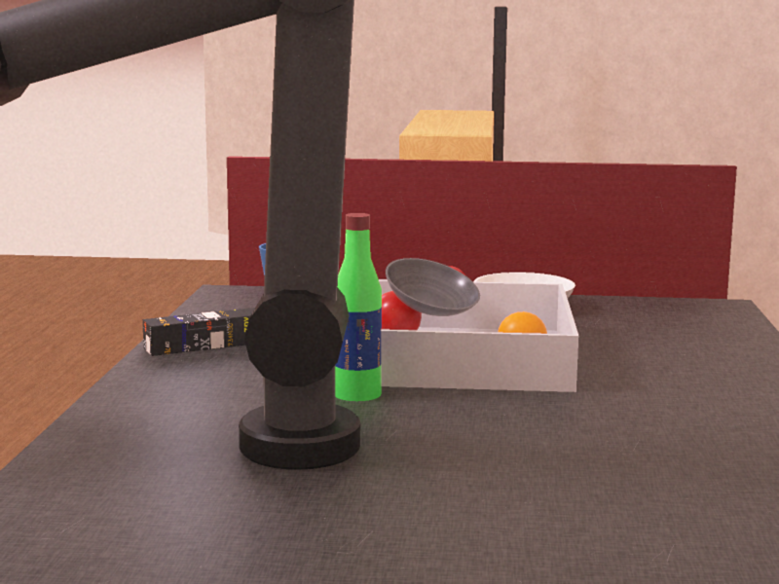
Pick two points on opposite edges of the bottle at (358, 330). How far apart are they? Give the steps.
Real size ≈ 23.4 cm
Edge pixels: (358, 213), (358, 400)
Apparent size = 400 − 213 = 187 px
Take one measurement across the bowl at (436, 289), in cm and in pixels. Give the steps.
Real size ≈ 13.8 cm
Edge pixels: (385, 273), (476, 303)
Apparent size = √((476 − 385)² + (303 − 273)²) = 96 px
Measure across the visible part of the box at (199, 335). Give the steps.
Real size ≈ 5.3 cm
Edge pixels: (197, 313), (201, 350)
Apparent size = √((201 − 197)² + (350 − 313)²) = 37 px
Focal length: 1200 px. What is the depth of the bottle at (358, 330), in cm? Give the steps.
Distance = focal length × real size ÷ apparent size = 1200 × 23.4 ÷ 187 = 150.2 cm
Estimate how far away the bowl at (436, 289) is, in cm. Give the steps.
Distance = focal length × real size ÷ apparent size = 1200 × 13.8 ÷ 96 = 172.5 cm
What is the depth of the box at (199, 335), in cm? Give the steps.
Distance = focal length × real size ÷ apparent size = 1200 × 5.3 ÷ 37 = 171.9 cm
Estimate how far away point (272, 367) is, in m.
1.257
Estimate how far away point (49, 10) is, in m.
1.213
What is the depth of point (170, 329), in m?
1.691
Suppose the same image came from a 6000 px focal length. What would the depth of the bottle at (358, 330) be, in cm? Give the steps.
Distance = focal length × real size ÷ apparent size = 6000 × 23.4 ÷ 187 = 750.8 cm
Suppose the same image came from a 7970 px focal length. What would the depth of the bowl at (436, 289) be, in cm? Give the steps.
Distance = focal length × real size ÷ apparent size = 7970 × 13.8 ÷ 96 = 1145.7 cm
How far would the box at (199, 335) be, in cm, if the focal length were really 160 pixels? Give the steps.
Distance = focal length × real size ÷ apparent size = 160 × 5.3 ÷ 37 = 22.9 cm
